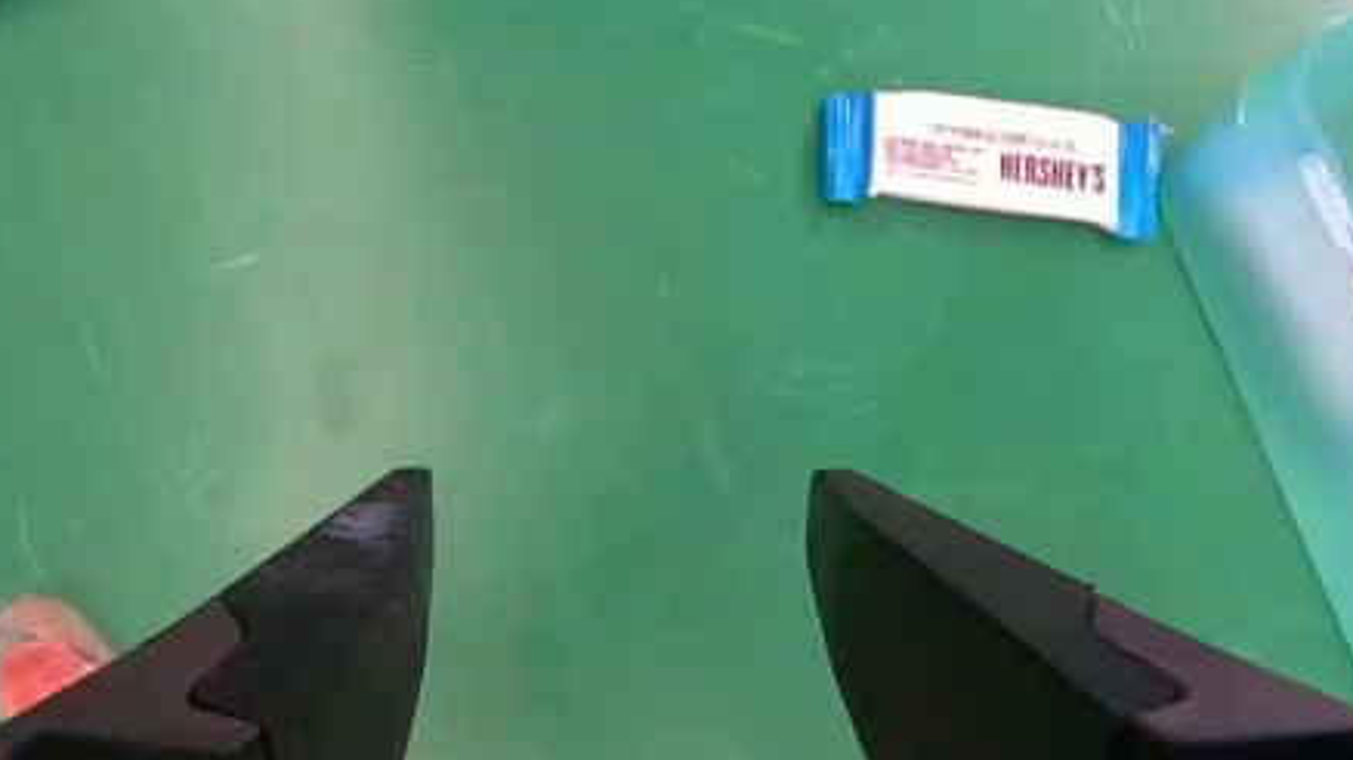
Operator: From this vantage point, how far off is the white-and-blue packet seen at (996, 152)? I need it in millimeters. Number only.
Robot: 279
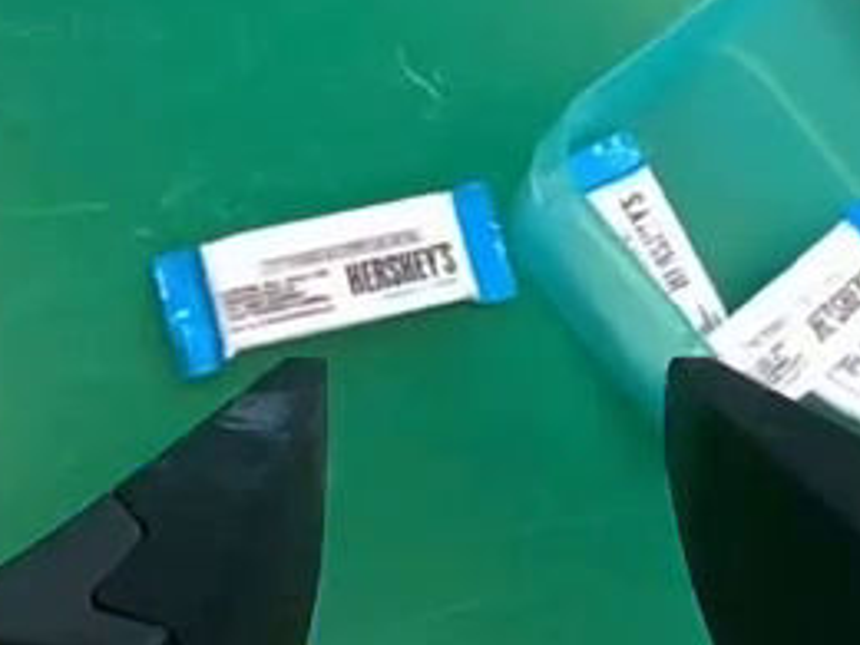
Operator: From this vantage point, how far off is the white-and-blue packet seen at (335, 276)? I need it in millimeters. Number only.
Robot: 284
